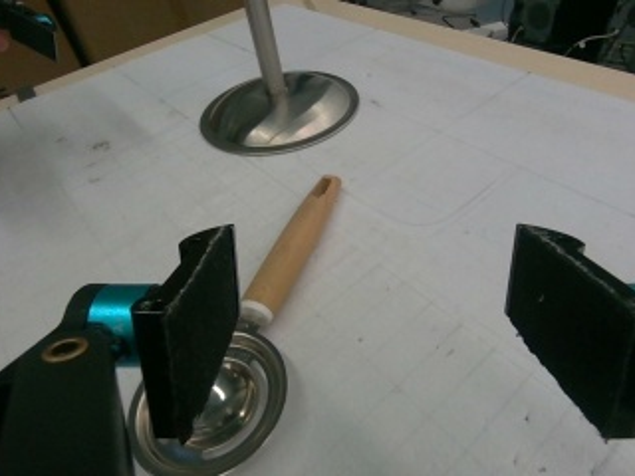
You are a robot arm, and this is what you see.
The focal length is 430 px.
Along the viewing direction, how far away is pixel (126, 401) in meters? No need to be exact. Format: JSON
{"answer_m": 0.21}
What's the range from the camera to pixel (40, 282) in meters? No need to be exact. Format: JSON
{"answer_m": 0.28}
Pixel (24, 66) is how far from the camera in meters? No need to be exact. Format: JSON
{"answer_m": 1.62}
